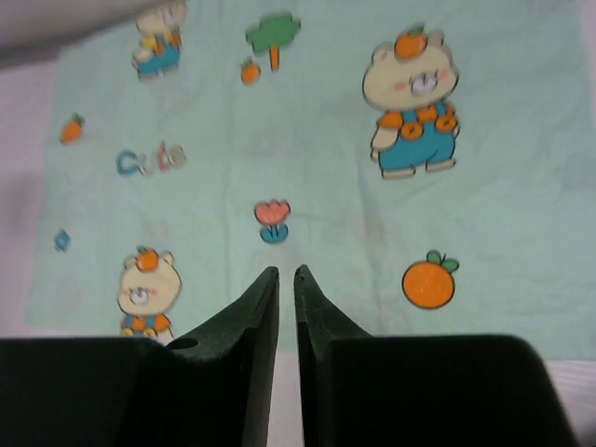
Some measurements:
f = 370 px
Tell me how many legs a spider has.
A spider has eight legs.
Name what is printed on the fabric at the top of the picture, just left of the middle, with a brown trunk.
A green cartoon tree.
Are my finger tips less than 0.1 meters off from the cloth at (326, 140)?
no
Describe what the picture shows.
A pale green cloth printed with cartoon bears, fruit, a flower and a tree lies flat on a light pinkish surface, with dark gripper fingers in front of it.
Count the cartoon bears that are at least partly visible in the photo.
There are three cartoon bears.
